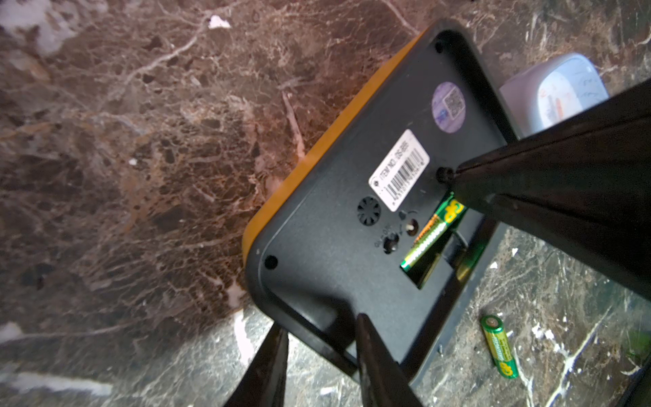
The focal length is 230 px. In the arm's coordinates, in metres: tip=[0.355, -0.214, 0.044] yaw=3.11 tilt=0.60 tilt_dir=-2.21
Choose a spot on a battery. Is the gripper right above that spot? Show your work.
Battery: pixel (491, 323)
Where the gripper would land: (319, 326)
Offset right in the image ≈ 0.152 m
Offset up in the image ≈ -0.038 m
Image right, in the arm's axes = (cos(yaw), sin(yaw)) = (cos(3.11), sin(3.11)) = (-1.000, 0.032)
Image up, in the arm's axes = (-sin(yaw), cos(yaw)) = (-0.032, -1.000)
Move = offset right × image right + offset up × image up = 0.152 × (-1.000, 0.032) + (-0.038) × (-0.032, -1.000) = (-0.151, 0.043) m
Target = tip + move = (0.355, -0.214) + (-0.151, 0.043) = (0.204, -0.171) m
Distance to move = √((-0.151)² + 0.043²) = 0.157 m
Lined up (within 0.02 m)? 0.157 ≥ 0.02, so no
